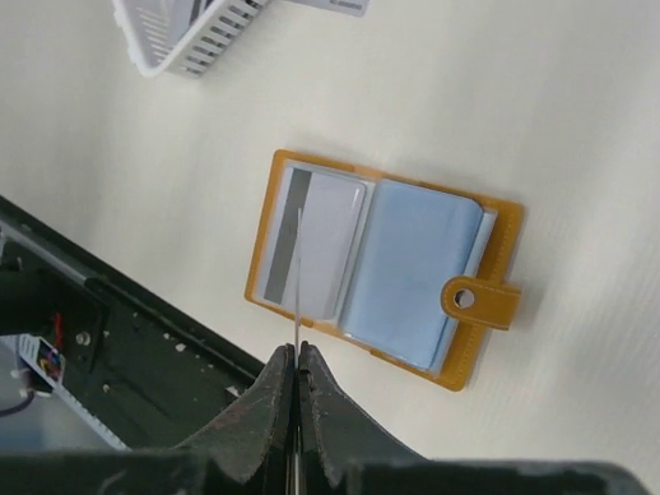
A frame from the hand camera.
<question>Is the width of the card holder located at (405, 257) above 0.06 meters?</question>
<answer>Yep.</answer>
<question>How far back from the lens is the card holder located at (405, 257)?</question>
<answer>0.28 meters.</answer>
